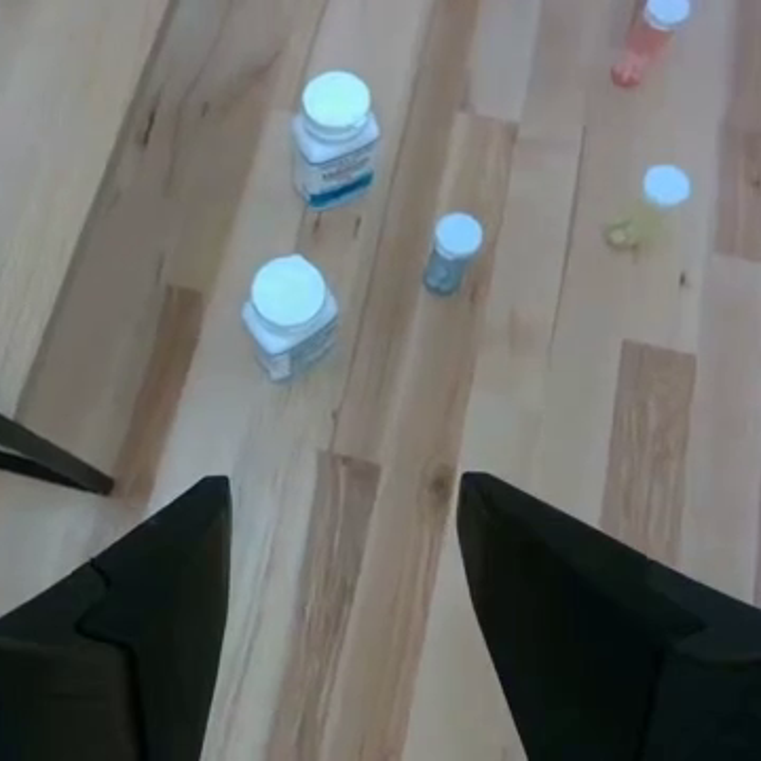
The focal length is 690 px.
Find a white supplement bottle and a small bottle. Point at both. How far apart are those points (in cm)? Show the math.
White supplement bottle: pixel (339, 134), depth ≈ 39.7 cm
Small bottle: pixel (459, 233), depth ≈ 39.3 cm
Offset across the image ≈ 9.0 cm
Depth offset = 39.7 − 39.3 = 0.4 cm
Total distance = √(offset across the image² + depth offset²) = √(9.0² + 0.4²) = 9.0 cm
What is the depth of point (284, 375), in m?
0.422
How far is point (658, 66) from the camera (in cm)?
49.5
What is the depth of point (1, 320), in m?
0.291
